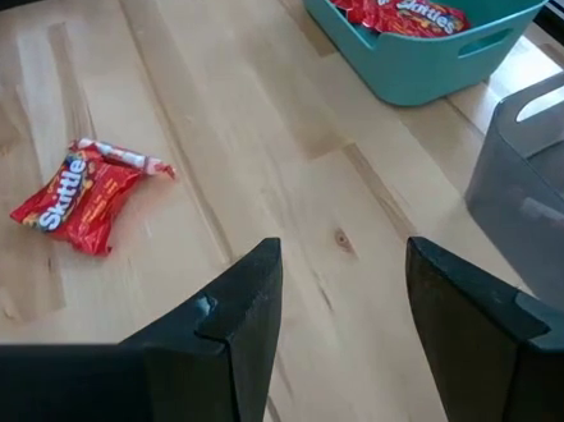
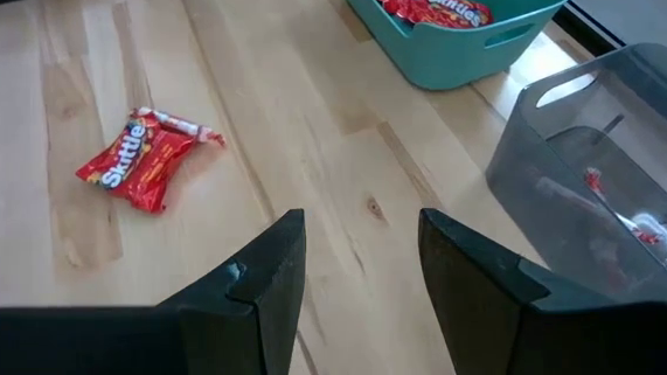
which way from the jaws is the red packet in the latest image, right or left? Left.
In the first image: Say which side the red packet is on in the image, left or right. Right.
